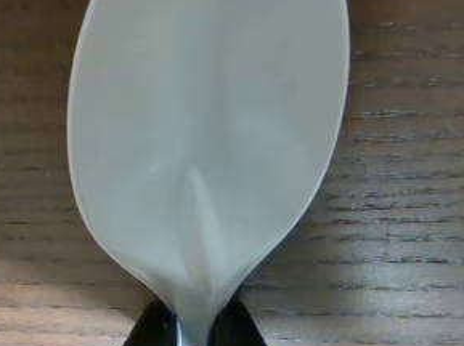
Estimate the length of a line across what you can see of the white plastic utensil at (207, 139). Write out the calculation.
Actual span ~ 4.1 cm
Edge pixels: (69, 107), (324, 166)
Span in pixels = sqrt((324 - 69)**2 + (166 - 107)**2) = 262 px
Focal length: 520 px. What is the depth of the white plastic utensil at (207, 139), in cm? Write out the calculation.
Depth = focal length * actual span / span in pixels = 520 * 4.1 / 262 = 8.1 cm
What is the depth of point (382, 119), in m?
0.081
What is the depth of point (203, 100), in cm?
7.9
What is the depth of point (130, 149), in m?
0.083
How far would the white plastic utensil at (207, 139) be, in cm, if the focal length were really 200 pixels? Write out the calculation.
Depth = focal length * actual span / span in pixels = 200 * 4.1 / 262 = 3.1 cm
